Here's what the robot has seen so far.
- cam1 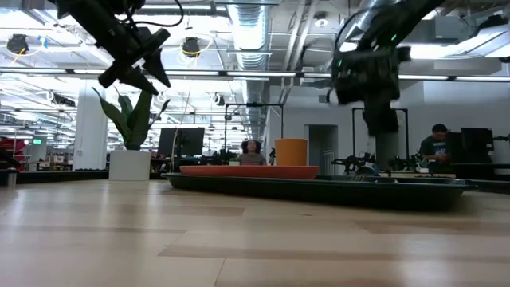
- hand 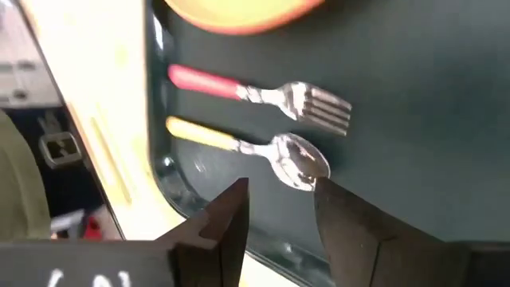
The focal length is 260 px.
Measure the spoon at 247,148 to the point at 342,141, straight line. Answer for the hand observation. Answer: 3.4 inches
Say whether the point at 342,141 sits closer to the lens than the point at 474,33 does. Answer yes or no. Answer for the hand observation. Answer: no
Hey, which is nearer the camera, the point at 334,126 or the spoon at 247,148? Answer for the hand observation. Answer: the point at 334,126
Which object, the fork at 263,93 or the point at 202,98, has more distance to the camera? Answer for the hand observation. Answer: the point at 202,98
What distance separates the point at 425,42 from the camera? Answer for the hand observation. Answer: 5.7 inches
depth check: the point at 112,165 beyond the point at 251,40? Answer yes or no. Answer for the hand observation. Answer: yes
